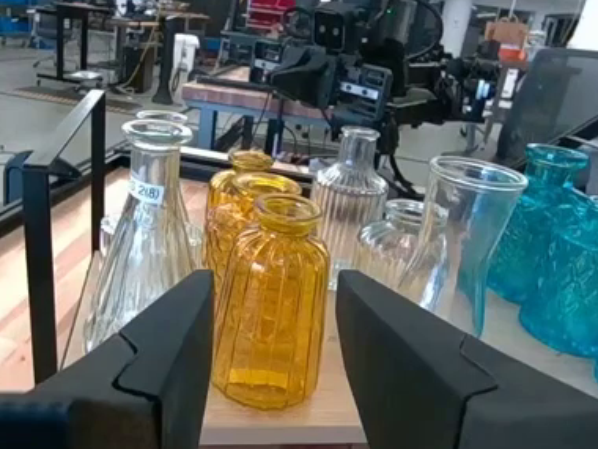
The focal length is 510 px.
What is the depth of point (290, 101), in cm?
184.5
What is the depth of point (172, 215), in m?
0.263
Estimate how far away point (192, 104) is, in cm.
191.2
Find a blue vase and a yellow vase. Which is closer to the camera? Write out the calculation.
Blue vase: pixel (564, 312), depth ≈ 36.6 cm
Yellow vase: pixel (273, 300), depth ≈ 26.7 cm
Compare the depths: 26.7 < 36.6
Answer: yellow vase
